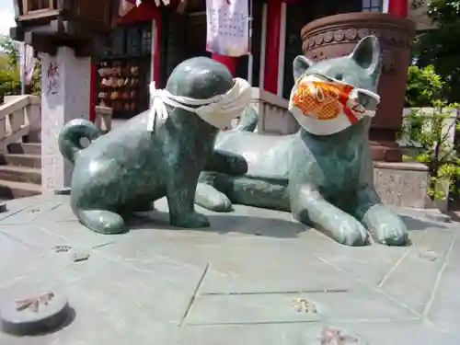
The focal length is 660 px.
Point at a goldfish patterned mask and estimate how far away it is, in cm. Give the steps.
Location: (329, 104)
Endpoints: (289, 102), (376, 106)
Size in the image = √((376 - 289)² + (106 - 102)²) = 87 px
True size ≈ 16.1 cm
Depth = focal length · true size / size in the image = 660 · 16.1 / 87 = 122.1 cm
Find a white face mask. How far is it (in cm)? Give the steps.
Location: (205, 107)
Endpoints: (151, 108), (250, 100)
Size in the image = √((250 - 151)² + (108 - 100)²) = 99 px
True size ≈ 17.5 cm
Depth = focal length · true size / size in the image = 660 · 17.5 / 99 = 116.7 cm
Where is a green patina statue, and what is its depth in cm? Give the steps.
Location: (315, 155)
Endpoints: (285, 209), (375, 38)
Size in the image = √((375 - 285)² + (209 - 38)²) = 193 px
True size ≈ 37.5 cm
Depth = focal length · true size / size in the image = 660 · 37.5 / 193 = 128.2 cm
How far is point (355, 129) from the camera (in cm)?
126.2
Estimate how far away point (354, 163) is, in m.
1.276
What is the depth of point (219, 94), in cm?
115.5
